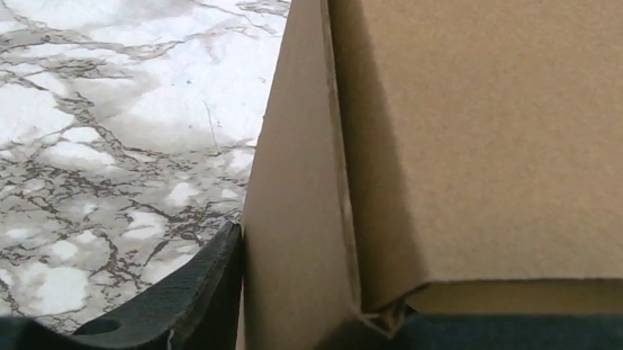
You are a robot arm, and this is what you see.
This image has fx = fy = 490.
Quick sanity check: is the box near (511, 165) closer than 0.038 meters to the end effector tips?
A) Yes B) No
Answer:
B
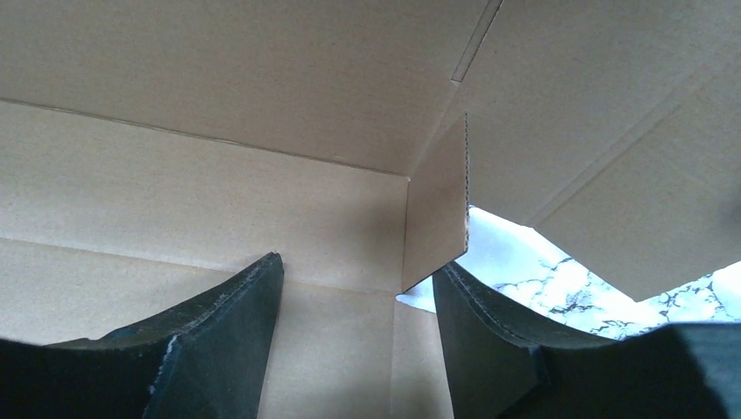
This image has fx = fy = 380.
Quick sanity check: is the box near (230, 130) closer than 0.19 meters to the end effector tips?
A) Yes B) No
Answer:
A
